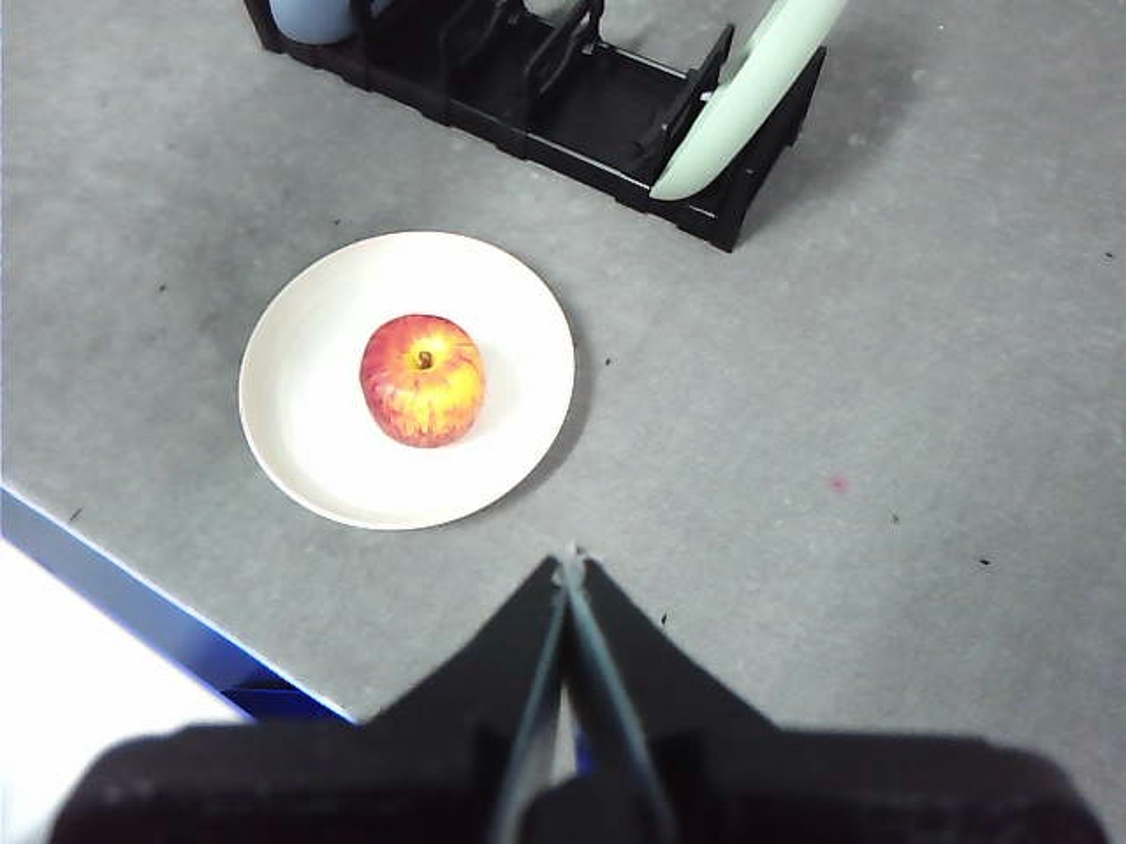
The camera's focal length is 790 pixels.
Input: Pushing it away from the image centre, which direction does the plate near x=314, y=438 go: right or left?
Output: left
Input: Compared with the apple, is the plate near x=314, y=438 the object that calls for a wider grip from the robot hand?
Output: yes
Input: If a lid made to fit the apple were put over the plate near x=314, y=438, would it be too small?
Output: yes
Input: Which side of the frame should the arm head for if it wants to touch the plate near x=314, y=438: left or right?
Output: left
